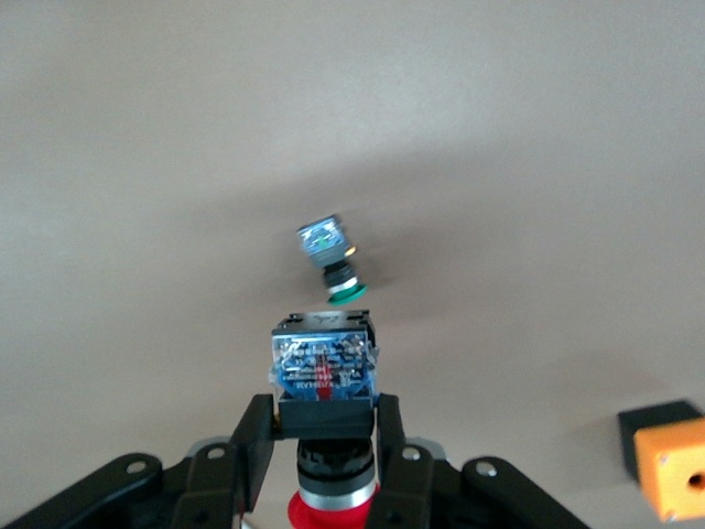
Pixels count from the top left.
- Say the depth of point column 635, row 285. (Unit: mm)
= 405
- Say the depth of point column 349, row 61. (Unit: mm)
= 360
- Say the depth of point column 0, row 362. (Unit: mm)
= 453
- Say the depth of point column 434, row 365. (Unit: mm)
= 435
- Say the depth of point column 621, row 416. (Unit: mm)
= 441
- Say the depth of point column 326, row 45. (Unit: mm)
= 357
